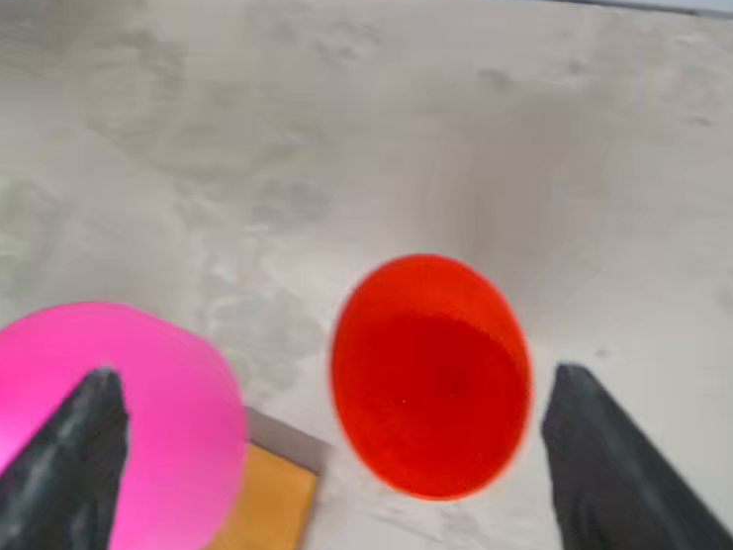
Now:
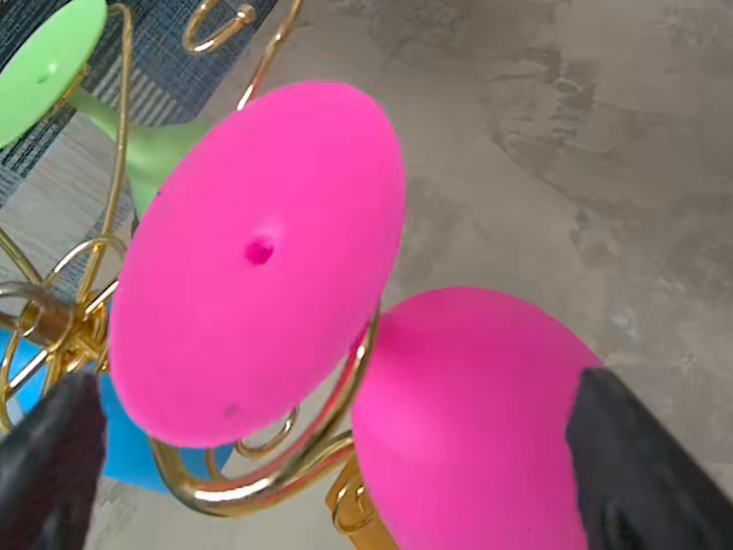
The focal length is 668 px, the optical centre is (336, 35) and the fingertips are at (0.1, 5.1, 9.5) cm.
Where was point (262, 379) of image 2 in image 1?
out of view
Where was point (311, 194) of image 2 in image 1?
out of view
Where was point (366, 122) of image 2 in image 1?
out of view
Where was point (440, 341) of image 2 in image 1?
[19, 374]
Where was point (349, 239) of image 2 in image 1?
out of view
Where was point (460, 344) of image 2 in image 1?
[40, 369]
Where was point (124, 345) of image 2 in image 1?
out of view
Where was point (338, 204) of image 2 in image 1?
out of view
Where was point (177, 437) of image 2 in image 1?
out of view
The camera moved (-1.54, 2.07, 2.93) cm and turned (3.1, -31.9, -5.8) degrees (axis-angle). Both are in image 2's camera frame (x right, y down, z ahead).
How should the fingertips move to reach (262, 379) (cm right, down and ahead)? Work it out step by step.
Match in image 1: out of view, so can't triangulate
Depth by eye ≈ 11.8 cm
Right of the camera ≈ -1.3 cm
Down from the camera ≈ 5.7 cm
From the fingertips = (right, down, depth) - fingertips = (-1.3, 5.7, 11.8) - (0.1, 5.1, 9.5) = (-1.4, 0.6, 2.3) cm
Between the fingers? no
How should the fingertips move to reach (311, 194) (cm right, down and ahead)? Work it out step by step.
Match in image 1: out of view, so can't triangulate
Depth by eye ≈ 14.1 cm
Right of the camera ≈ -0.5 cm
Down from the camera ≈ 3.1 cm
From the fingertips = (right, down, depth) - fingertips = (-0.5, 3.1, 14.1) - (0.1, 5.1, 9.5) = (-0.6, -2.0, 4.6) cm
Between the fingers? no
